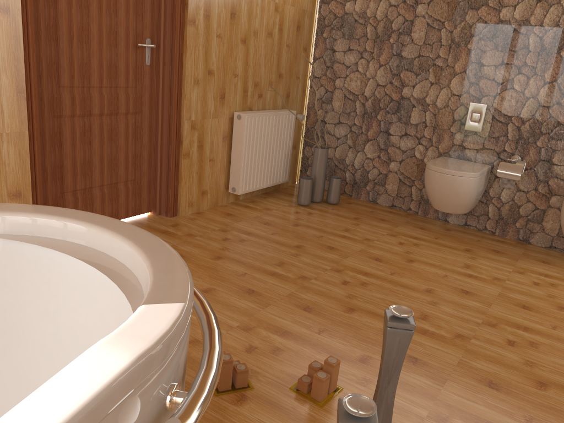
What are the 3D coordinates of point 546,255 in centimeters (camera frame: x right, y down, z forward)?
(181, 30, 336)

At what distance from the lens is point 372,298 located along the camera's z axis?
2.47 m

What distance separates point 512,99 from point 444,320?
188 cm

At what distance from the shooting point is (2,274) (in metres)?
1.21

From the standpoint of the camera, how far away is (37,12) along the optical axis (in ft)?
7.76

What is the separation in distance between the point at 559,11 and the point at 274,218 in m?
2.31

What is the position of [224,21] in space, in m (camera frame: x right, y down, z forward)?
(-0.38, -1.26, 3.23)

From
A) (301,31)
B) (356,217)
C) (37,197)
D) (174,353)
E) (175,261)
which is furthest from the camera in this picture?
(301,31)

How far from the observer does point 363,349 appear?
6.63 ft

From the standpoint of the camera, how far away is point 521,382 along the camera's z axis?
1910mm

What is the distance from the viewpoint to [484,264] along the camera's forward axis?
3082 mm

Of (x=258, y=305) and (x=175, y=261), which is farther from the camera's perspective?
(x=258, y=305)

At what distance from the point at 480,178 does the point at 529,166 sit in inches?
16.6

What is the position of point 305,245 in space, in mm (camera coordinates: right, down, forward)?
(147, 213, 3077)

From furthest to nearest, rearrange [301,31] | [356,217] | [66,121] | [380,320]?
[301,31]
[356,217]
[66,121]
[380,320]

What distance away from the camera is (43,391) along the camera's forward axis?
64 centimetres

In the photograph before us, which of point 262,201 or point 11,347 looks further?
point 262,201

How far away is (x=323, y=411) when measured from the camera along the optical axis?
1.64 meters

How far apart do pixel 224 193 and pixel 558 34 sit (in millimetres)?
2505

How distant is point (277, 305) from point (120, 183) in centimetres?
139

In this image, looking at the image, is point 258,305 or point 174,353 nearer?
point 174,353

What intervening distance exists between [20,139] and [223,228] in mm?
1326

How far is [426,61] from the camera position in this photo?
3.68 m
